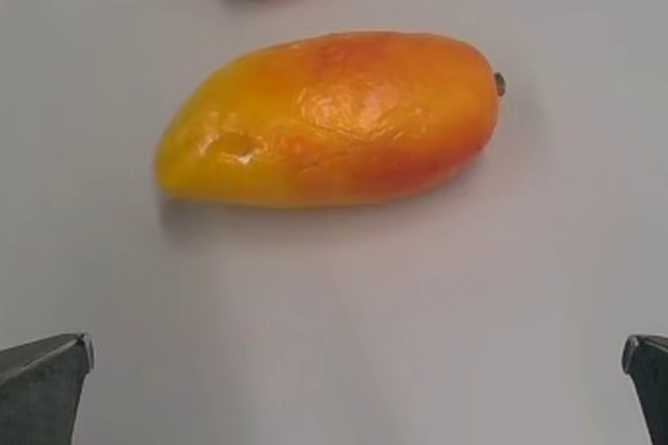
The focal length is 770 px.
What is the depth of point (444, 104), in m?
0.23
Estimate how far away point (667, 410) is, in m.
0.09
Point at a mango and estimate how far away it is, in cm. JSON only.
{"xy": [342, 120], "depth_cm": 22.9}
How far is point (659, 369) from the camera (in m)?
0.10
